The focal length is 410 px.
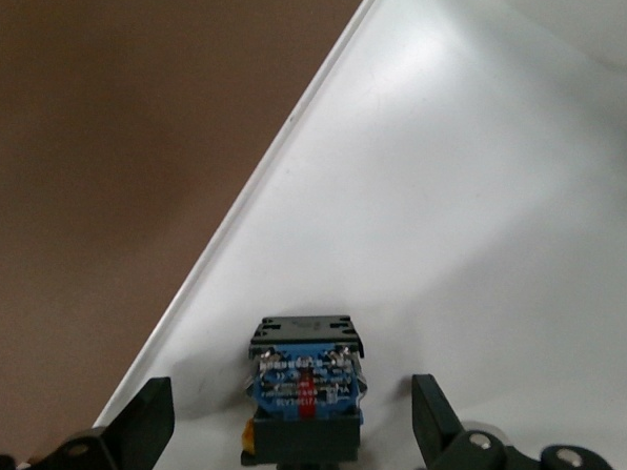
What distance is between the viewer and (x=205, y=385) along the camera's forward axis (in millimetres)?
159

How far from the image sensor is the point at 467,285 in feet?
0.51

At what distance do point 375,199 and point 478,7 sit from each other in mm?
82

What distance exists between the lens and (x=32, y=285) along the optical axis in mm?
356

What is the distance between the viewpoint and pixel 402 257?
15.6 centimetres

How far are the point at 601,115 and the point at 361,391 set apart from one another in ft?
0.45

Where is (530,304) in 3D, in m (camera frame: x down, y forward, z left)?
(0.027, 0.157, -0.085)

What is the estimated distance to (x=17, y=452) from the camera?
36.4 centimetres

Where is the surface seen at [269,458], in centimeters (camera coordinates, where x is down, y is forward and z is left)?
(7.1, 12.9, 1.4)

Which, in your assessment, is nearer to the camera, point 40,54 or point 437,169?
point 437,169

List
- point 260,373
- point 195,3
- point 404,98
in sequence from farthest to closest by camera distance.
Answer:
point 195,3 → point 404,98 → point 260,373

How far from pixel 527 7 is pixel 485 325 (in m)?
0.12

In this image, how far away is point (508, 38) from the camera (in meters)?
0.15

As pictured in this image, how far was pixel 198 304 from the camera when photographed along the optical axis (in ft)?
0.52

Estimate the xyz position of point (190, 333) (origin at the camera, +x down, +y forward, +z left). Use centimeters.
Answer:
(3.8, 15.8, 4.7)

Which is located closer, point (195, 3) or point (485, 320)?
point (485, 320)

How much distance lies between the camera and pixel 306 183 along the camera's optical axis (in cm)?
15.5

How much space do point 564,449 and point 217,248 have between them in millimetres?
123

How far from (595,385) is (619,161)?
0.290ft

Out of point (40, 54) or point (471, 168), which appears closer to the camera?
point (471, 168)

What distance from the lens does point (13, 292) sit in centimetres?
35.7

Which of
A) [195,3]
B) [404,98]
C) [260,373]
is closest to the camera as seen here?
[260,373]

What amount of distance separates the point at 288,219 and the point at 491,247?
0.259 ft
